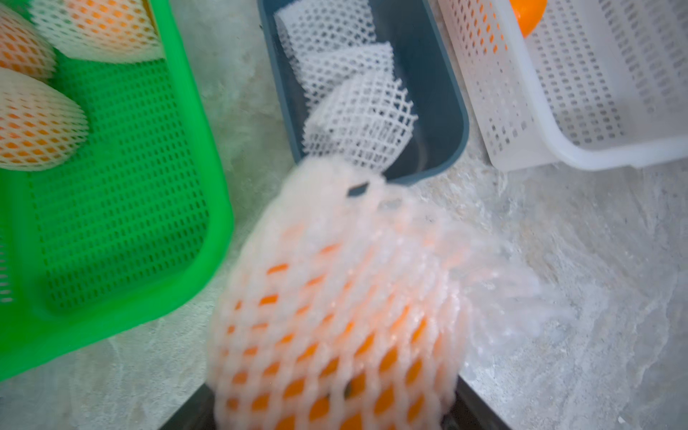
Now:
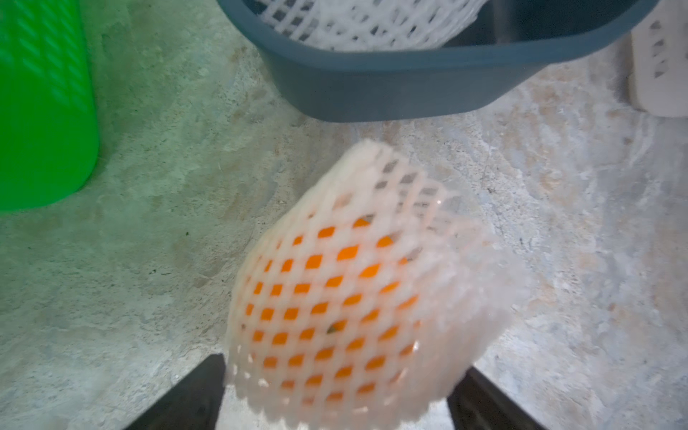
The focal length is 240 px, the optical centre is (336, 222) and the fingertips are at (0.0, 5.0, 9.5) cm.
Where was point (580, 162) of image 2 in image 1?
[474, 198]
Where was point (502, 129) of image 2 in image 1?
[431, 189]
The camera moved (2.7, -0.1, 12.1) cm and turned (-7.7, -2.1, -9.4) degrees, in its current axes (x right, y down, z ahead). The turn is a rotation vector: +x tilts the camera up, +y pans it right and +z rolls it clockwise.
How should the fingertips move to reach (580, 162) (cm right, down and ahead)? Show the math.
In image 1: (474, 198)
Lens distortion: small
Corrected for the turn = (474, 198) rotated by (7.7, 2.1, 9.4) degrees = (493, 189)
Parallax in x = 493 - 580 = -87 px
Pixels from centre = 493 - 336 = 157 px
Depth = (focal length * move right - pixels from centre * move ahead) / parallax = (240 * 2.7 - 157 * 12.1) / (-87) = (648 - 1899.7) / (-87) = -1251.7 / (-87) = 14.4 cm
Right of the camera: about 14.7 cm
Down from the camera: about -3.4 cm
Offset = (right, down, depth) - fingertips = (14.7, -3.4, 14.4) - (0.0, 5.0, 9.5) = (14.7, -8.4, 4.9) cm
If I closed now, would that point be between the fingertips? no
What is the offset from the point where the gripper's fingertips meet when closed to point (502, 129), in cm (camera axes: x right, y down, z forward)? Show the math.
In image 1: (431, 189)
Lens distortion: small
Corrected for the turn = (431, 189) rotated by (7.7, 2.1, 9.4) degrees = (451, 172)
Parallax in x = 451 - 502 = -51 px
Pixels from centre = 451 - 336 = 115 px
Depth = (focal length * move right - pixels from centre * move ahead) / parallax = (240 * 2.7 - 115 * 12.1) / (-51) = (648 - 1391.5) / (-51) = -743.5 / (-51) = 14.6 cm
Right of the camera: about 10.2 cm
Down from the camera: about -5.3 cm
Offset = (right, down, depth) - fingertips = (10.2, -5.3, 14.6) - (0.0, 5.0, 9.5) = (10.2, -10.3, 5.1) cm
If I closed now, would that point be between the fingertips? no
